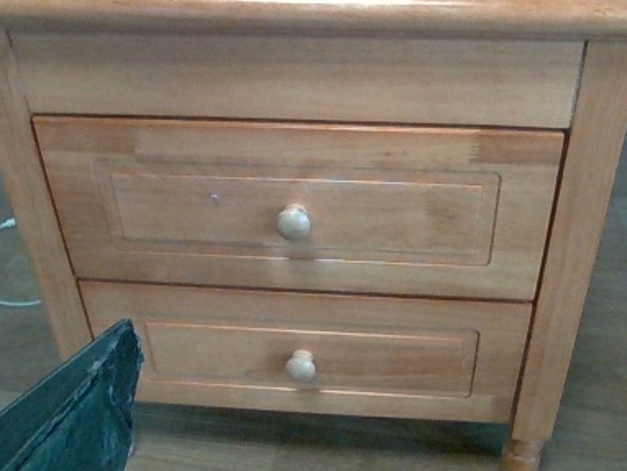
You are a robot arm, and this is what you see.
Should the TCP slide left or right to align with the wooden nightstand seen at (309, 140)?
left
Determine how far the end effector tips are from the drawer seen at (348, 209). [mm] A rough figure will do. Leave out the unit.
381
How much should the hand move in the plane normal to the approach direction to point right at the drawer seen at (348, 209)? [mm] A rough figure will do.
3 left and 185 down
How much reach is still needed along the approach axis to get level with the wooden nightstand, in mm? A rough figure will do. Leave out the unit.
333
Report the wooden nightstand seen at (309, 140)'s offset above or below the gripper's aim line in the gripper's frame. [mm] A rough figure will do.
129 down
